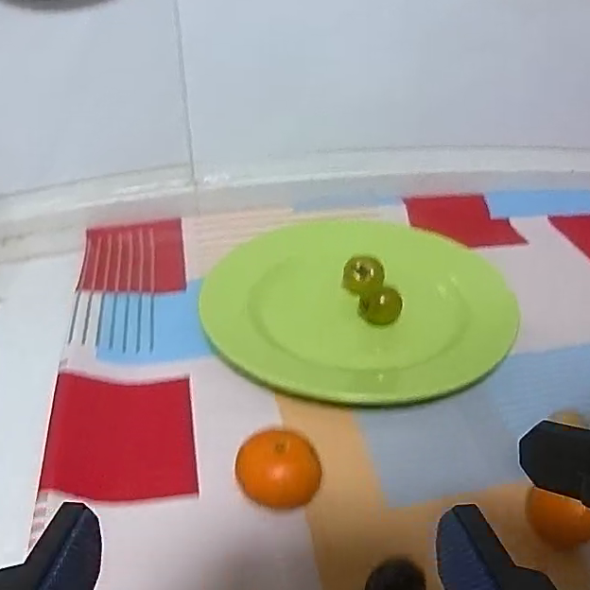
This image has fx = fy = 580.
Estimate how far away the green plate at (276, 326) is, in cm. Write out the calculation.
Physical size ≈ 21.7 cm
Edge pixels: (198, 312), (520, 312)
Size in pixels = 520 − 198 = 322 px
Distance = focal length × physical size / size in pixels = 580 × 21.7 / 322 = 39.1 cm
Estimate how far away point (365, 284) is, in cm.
39.7
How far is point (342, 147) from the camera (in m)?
0.500
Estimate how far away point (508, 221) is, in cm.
50.8
